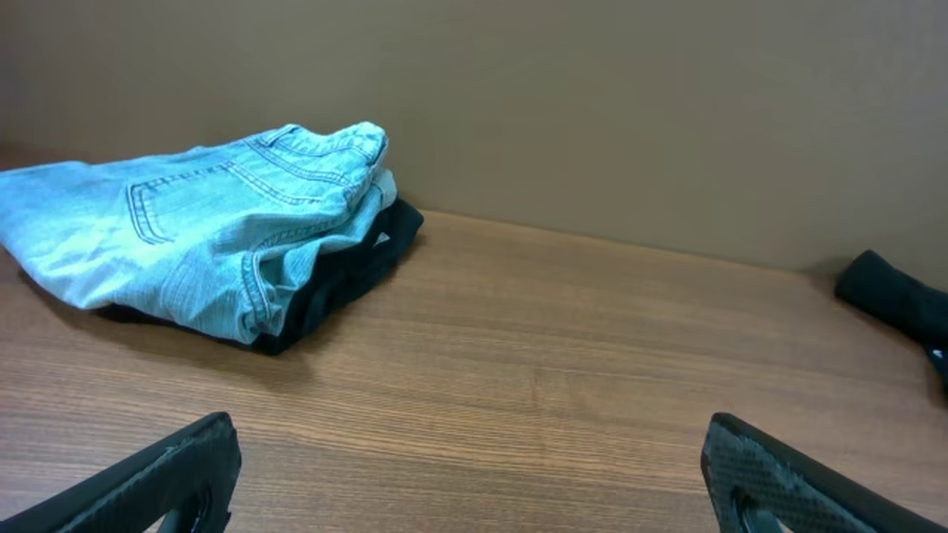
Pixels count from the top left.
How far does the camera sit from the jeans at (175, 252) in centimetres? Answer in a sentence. The jeans at (175, 252) sit about 31.1 centimeters away.
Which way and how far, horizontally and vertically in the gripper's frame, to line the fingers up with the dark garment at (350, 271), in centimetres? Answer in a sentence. You'd move 10.8 centimeters to the left and 11.6 centimeters down.
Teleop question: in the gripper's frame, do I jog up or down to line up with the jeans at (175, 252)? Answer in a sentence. For pointing at the jeans at (175, 252), the required vertical shift in the gripper frame is down.
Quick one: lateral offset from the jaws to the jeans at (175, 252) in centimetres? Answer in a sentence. My estimate is 19.5 centimeters to the left.
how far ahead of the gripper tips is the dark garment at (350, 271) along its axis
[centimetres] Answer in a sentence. That'd be 30.4 centimeters.
